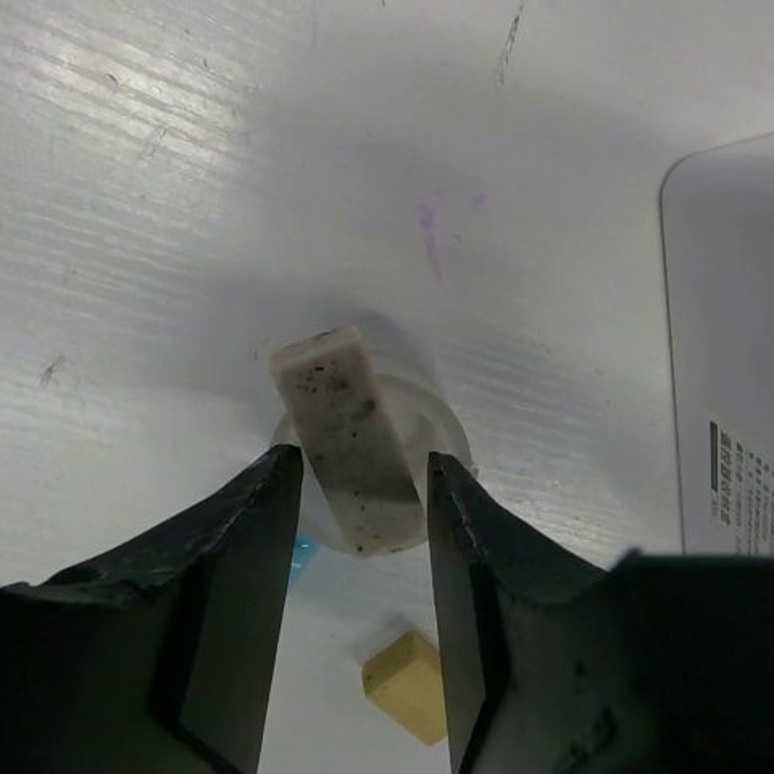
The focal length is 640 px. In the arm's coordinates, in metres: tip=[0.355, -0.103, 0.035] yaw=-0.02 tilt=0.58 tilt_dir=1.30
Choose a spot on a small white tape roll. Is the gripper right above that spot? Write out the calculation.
Small white tape roll: pixel (345, 420)
Spot straight below the gripper: (359, 463)
Offset right in the picture ≈ -0.004 m
Offset up in the picture ≈ 0.013 m
Picture right, in the arm's axes = (cos(yaw), sin(yaw)) = (cos(-0.02), sin(-0.02)) = (1.000, -0.020)
Picture up, in the arm's axes = (-sin(yaw), cos(yaw)) = (0.020, 1.000)
Move = offset right * picture right + offset up * picture up = -0.004 * (1.000, -0.020) + 0.013 * (0.020, 1.000) = (-0.004, 0.013) m
New position = tip + move = (0.355, -0.103) + (-0.004, 0.013) = (0.351, -0.090) m
Length of the move = sqrt((-0.004)^2 + 0.013^2) = 0.014 m
Lined up (within 0.02 m)? 0.014 < 0.02, so yes
